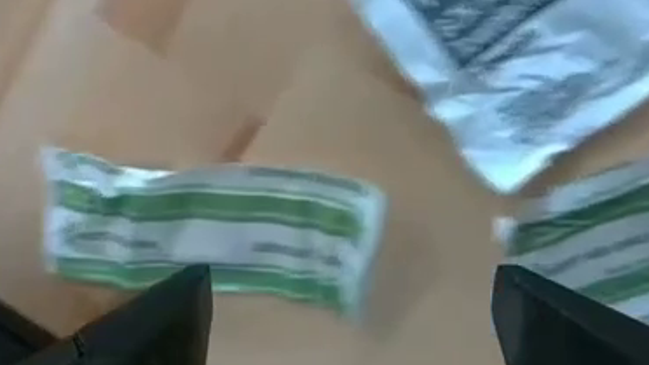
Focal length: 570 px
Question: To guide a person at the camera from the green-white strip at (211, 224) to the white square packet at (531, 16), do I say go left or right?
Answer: right

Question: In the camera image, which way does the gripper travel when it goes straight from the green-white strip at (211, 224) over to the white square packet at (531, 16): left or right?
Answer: right

